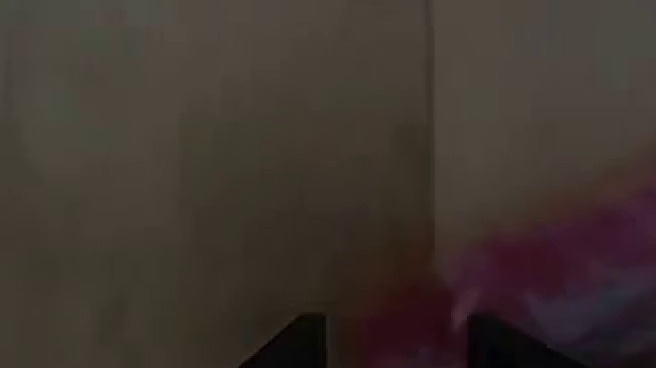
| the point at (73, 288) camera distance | 11.0 centimetres |
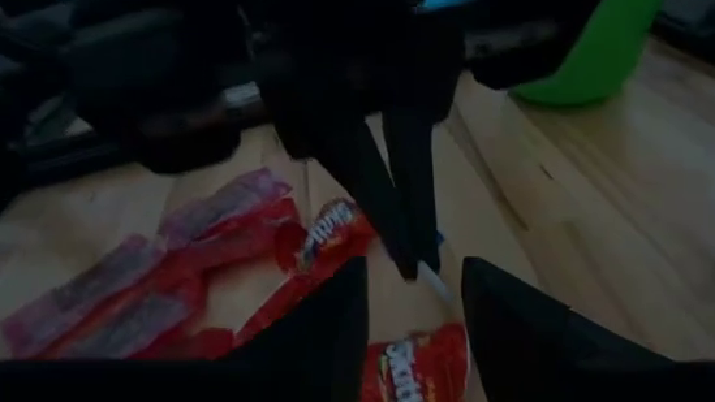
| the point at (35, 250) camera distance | 39.3 centimetres |
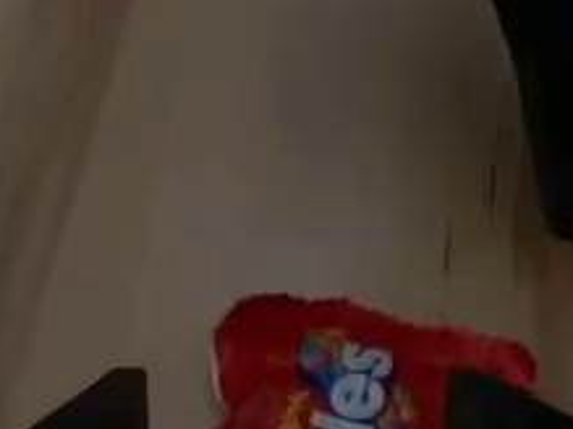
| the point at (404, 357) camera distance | 18.1 centimetres |
